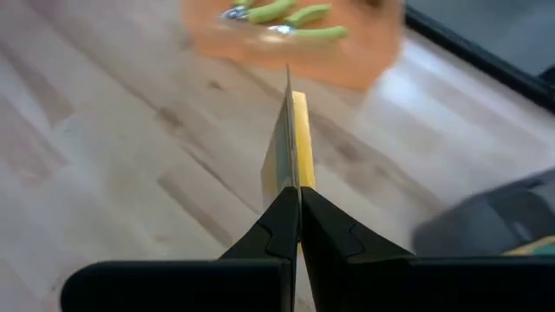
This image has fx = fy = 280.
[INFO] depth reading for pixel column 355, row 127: 33.6 cm
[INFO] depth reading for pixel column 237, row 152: 30.9 cm
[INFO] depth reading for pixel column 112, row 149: 29.9 cm
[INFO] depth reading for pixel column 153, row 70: 34.8 cm
